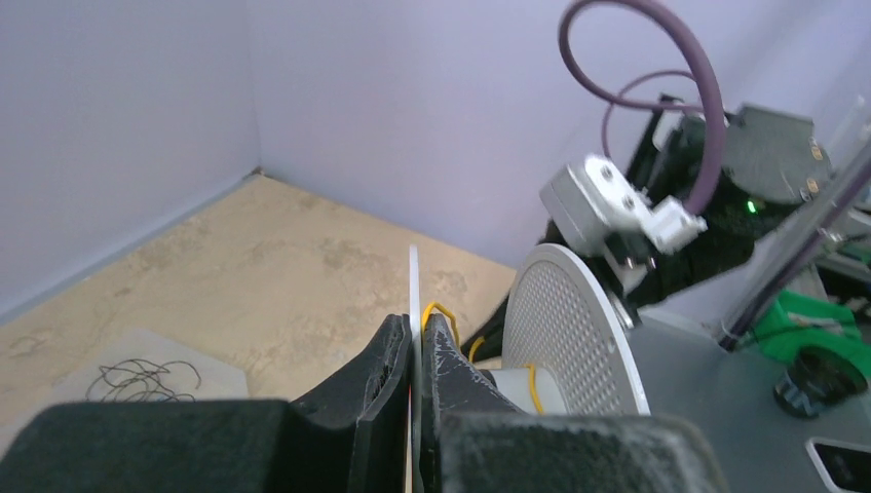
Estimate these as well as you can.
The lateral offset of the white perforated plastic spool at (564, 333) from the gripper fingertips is 5.5 centimeters to the right.
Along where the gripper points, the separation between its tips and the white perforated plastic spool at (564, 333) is 0.9 centimeters.
